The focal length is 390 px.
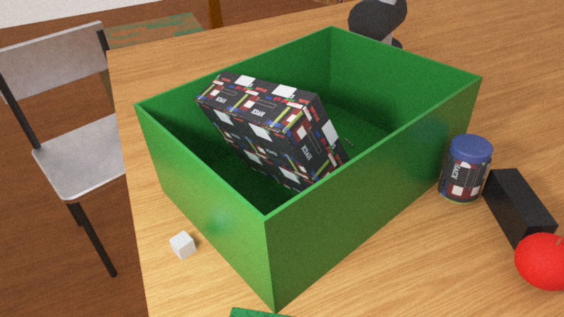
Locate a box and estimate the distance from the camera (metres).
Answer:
[274,129], 0.461 metres

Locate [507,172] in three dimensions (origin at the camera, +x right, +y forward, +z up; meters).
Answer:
(0.330, 0.578, -0.020)

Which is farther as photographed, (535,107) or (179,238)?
(535,107)

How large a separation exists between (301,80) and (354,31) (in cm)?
27.6

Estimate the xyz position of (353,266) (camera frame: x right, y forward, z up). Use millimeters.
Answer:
(96, 529, -145)

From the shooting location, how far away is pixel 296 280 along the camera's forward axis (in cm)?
47.5

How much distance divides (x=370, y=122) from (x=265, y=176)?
0.249 meters

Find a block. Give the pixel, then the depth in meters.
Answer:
(516, 205), 0.526 meters

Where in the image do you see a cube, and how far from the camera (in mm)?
(182, 245), 541 mm

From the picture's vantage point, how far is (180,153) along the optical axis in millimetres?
483

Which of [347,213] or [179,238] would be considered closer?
[347,213]

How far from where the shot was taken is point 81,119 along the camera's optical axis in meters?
2.570

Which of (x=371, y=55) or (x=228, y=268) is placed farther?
(x=371, y=55)

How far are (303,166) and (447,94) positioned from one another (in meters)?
0.286

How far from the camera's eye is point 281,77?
0.718 metres

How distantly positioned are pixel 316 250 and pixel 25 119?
144.2 centimetres

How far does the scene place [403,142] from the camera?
1.616 feet

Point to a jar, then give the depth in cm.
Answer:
(465,168), 55.5 cm

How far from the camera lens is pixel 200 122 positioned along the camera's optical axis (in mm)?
645

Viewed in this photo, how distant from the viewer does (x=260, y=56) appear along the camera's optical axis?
664 millimetres

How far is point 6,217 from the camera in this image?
6.272 ft
